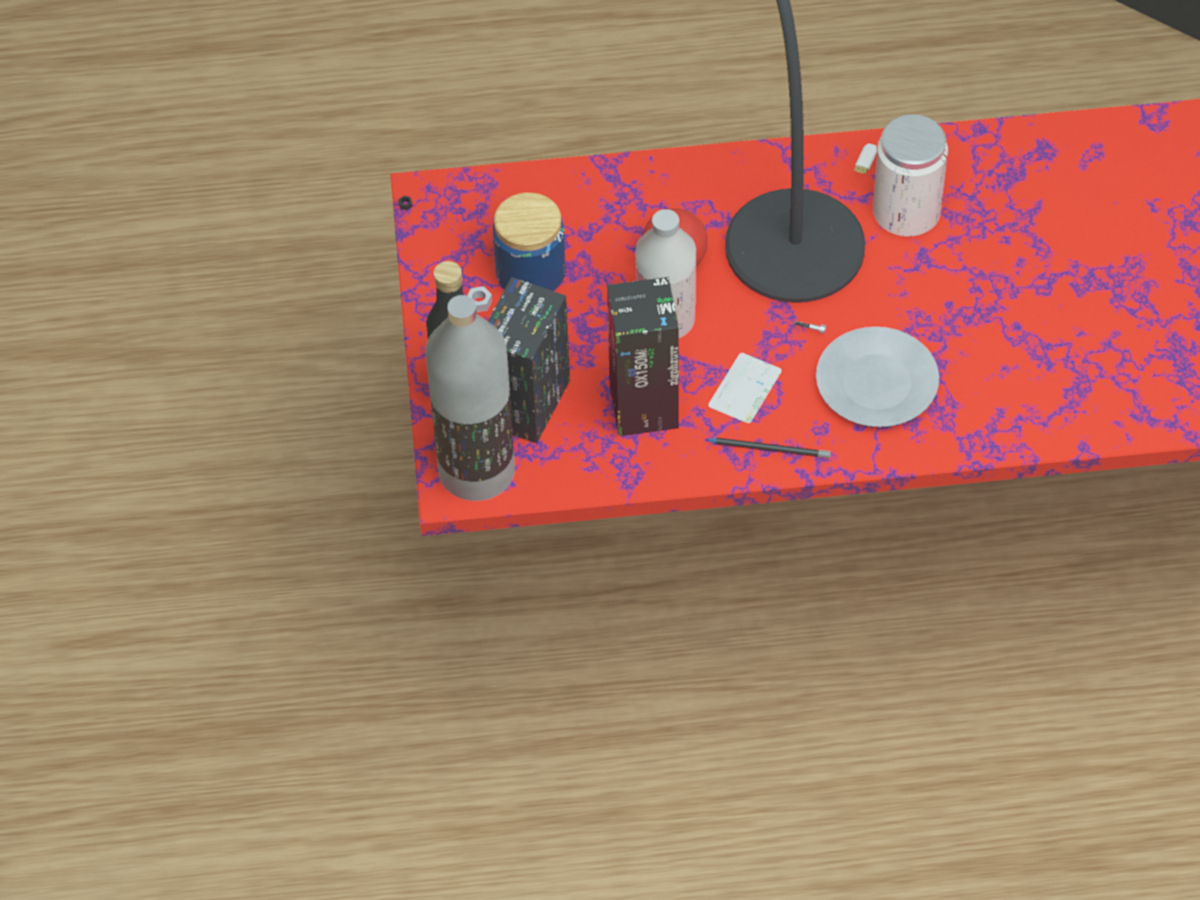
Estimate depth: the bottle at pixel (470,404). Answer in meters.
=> About 3.43 metres
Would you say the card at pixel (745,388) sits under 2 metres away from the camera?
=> No
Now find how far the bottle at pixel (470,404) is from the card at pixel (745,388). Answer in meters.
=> About 0.39 metres
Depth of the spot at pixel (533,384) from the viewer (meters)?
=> About 3.53 metres
